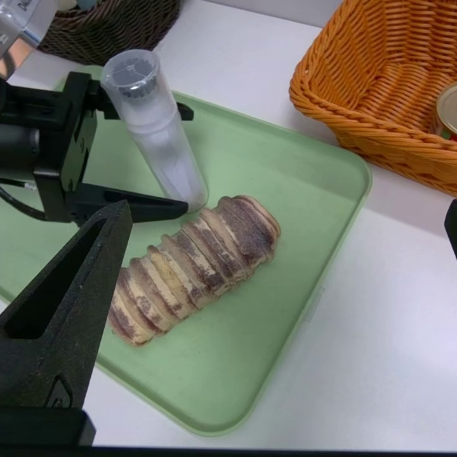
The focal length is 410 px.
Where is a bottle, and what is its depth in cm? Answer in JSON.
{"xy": [134, 81], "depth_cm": 25.6}
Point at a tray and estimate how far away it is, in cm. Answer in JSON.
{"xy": [198, 372], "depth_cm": 31.3}
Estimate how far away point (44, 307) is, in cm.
8.2
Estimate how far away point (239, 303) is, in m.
0.34
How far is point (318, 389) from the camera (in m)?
0.30
